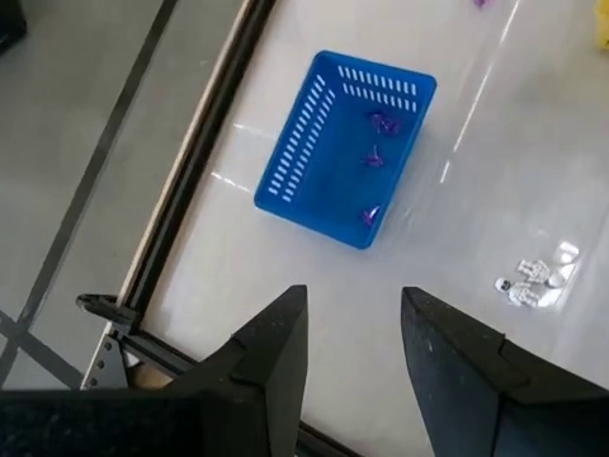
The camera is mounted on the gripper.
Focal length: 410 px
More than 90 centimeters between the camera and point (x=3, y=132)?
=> yes
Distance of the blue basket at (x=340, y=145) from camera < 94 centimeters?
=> yes
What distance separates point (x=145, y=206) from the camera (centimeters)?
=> 153.8 centimeters from the camera.
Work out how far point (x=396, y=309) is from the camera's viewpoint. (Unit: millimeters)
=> Approximately 365 millimeters.
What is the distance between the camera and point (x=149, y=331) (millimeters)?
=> I'd say 449 millimeters.
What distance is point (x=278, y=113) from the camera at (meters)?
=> I'd estimate 0.439 meters.
